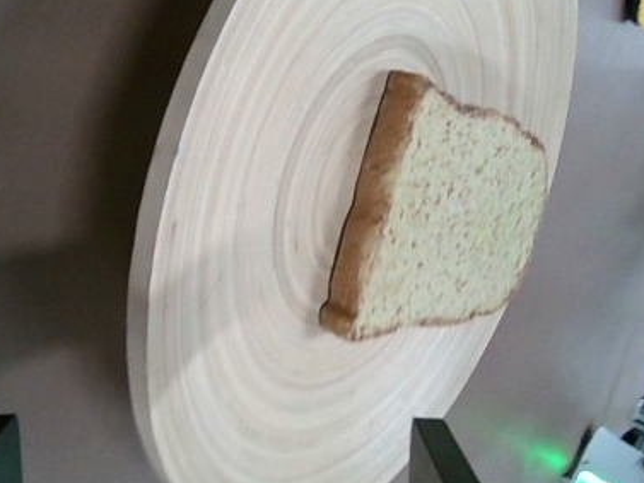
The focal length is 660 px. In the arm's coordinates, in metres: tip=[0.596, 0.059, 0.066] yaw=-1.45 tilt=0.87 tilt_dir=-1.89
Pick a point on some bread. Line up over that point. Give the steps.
Bread: pixel (450, 195)
Going straight down, the gripper lands at: (141, 404)
Gap right in the picture ~ 0.187 m
Gap up in the picture ~ 0.000 m
Picture right, in the arm's axes = (cos(yaw), sin(yaw)) = (cos(-1.45), sin(-1.45)) = (0.121, -0.993)
Picture up, in the arm's axes = (-sin(yaw), cos(yaw)) = (0.993, 0.121)
Move = gap right * picture right + gap up * picture up = 0.187 * (0.121, -0.993) + 0.000 * (0.993, 0.121) = (0.023, -0.186) m
Target = tip + move = (0.596, 0.059) + (0.023, -0.186) = (0.619, -0.127) m
Distance to move = sqrt(0.023**2 + (-0.186)**2) = 0.187 m
Already lined up (within 0.02 m)? 0.187 >= 0.02, so no
